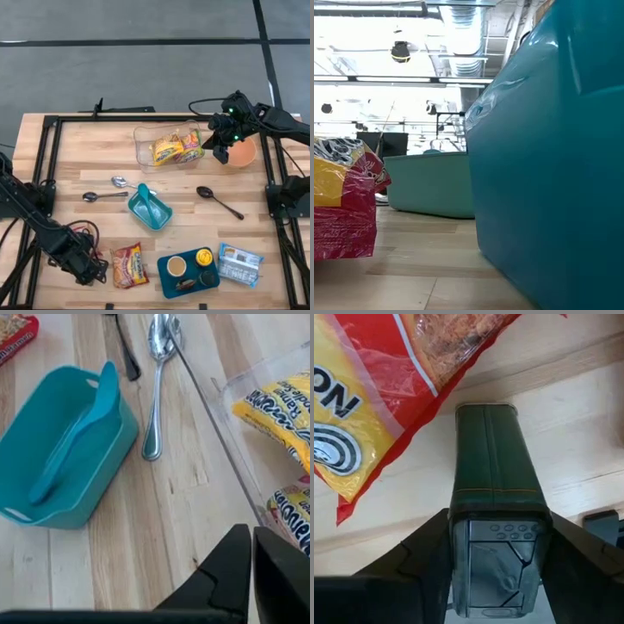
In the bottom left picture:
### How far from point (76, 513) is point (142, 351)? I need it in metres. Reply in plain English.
They're about 0.211 m apart.

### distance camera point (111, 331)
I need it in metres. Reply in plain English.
It's about 0.467 m away.

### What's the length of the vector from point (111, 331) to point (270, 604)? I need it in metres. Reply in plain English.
Somewhere around 0.448 m.

